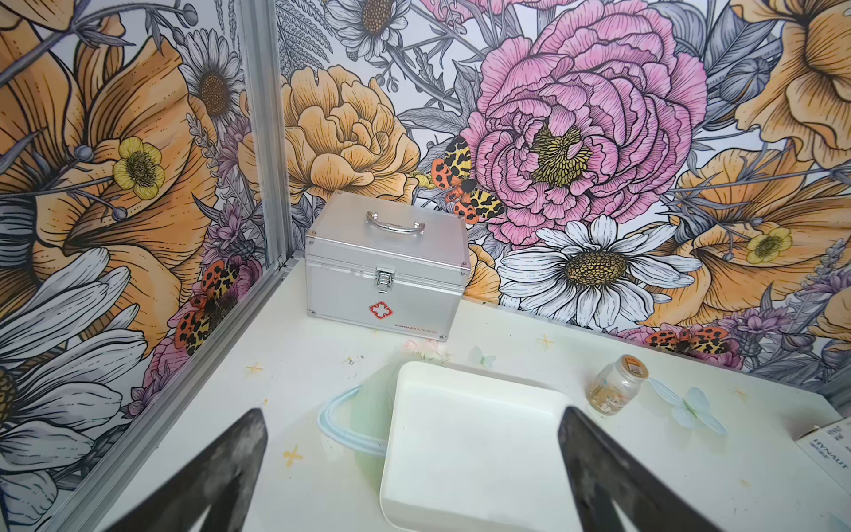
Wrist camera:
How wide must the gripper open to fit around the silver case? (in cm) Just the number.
24.8
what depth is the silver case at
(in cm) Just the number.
44.8
